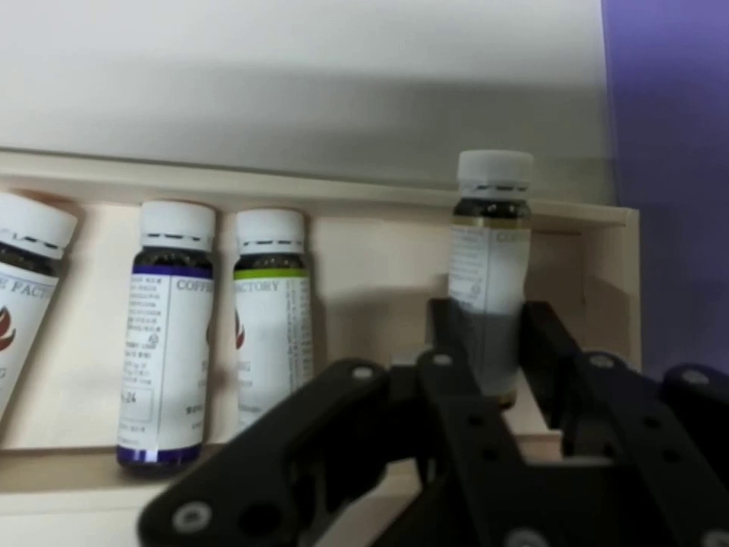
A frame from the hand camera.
Q1. If I'm looking through this camera, how far away is the purple-banded bottle located at (165,341) in m? Just the number.
A1. 0.168

Q2. Report the depth value at the tray located at (358,191). (Unit: m) Just the number.
A2. 0.180

Q3. I need to know if the green-banded bottle located at (272,327) is closer than 0.1 m to the camera. Answer yes or no.
A3. no

Q4. What depth does the camera see the purple mat located at (685,341) at in m? Just the number.
A4. 0.225

Q5. What's the depth of the surface at (677,333) in this frame in m? Just the number.
A5. 0.224

Q6. Let me know the depth of the surface at (375,229). (Unit: m) Just the number.
A6. 0.201

Q7. Checking: how far is the surface at (25,198) from my camera right now in m? Just the number.
A7. 0.165

Q8. Tell me which of the surface at (207,153) and the surface at (427,368) sits nearer to the lens.
A8. surface at (427,368)

